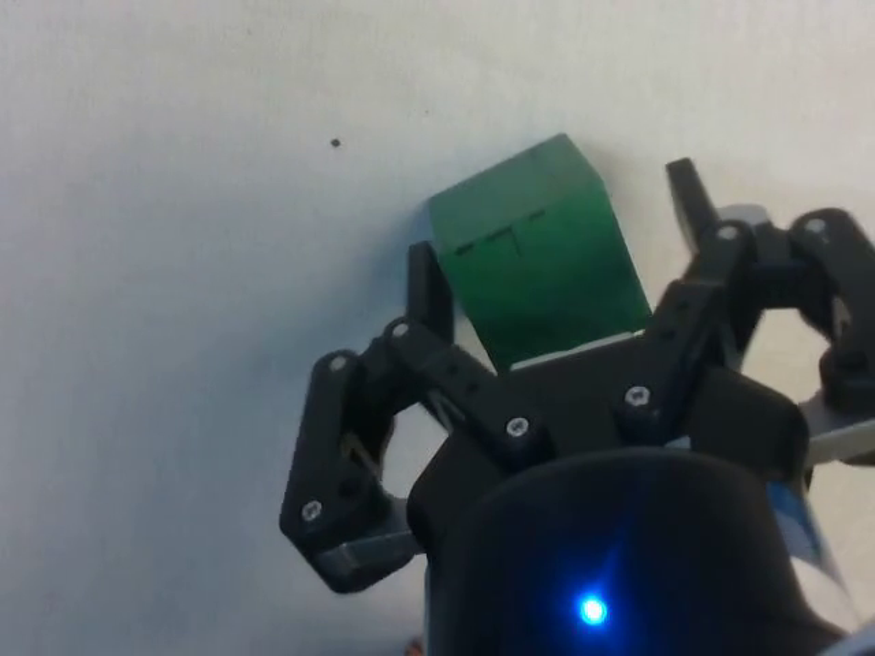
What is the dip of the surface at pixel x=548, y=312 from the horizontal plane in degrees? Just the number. 1
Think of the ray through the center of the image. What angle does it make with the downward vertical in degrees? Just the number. 27
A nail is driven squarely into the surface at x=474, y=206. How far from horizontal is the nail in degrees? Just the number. 1
